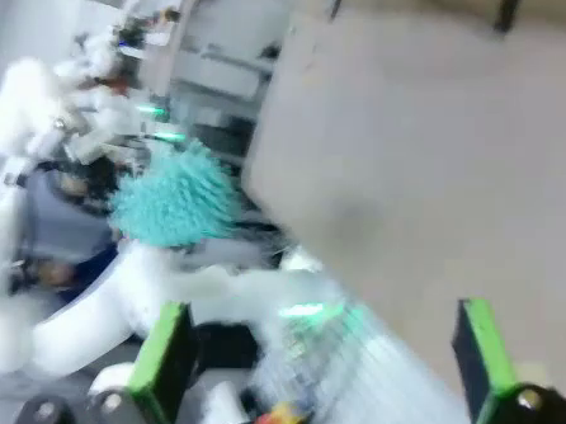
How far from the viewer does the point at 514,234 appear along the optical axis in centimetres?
49.8

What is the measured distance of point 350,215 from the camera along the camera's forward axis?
2.736 ft

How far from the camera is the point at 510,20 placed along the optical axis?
1.748 feet

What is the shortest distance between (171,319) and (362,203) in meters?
0.693

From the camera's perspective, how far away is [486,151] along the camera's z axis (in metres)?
0.555

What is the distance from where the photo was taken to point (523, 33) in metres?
0.510

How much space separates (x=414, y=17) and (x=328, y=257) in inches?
18.85

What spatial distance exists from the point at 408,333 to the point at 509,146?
0.984ft

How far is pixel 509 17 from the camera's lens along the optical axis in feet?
1.761

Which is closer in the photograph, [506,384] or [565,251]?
[506,384]

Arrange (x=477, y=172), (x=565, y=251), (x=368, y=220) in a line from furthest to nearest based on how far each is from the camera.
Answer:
1. (x=368, y=220)
2. (x=477, y=172)
3. (x=565, y=251)

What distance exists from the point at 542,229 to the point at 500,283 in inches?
3.36

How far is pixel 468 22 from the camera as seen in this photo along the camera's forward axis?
0.605 metres

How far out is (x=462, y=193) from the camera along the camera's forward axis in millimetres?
587

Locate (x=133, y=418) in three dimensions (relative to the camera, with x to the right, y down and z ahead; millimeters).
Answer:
(-33, 46, 92)

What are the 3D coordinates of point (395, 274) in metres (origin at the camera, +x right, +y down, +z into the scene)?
(0.170, 0.096, 0.684)

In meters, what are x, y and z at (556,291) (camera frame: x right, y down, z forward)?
(0.290, 0.087, 0.430)

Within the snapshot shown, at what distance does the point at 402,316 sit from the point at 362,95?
433 mm

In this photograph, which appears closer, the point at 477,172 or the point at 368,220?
the point at 477,172

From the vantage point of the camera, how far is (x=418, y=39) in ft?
2.325

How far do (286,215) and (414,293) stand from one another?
0.538m

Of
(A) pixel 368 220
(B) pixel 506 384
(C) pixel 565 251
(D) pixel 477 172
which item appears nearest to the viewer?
(B) pixel 506 384

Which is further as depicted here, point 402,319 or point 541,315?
point 402,319
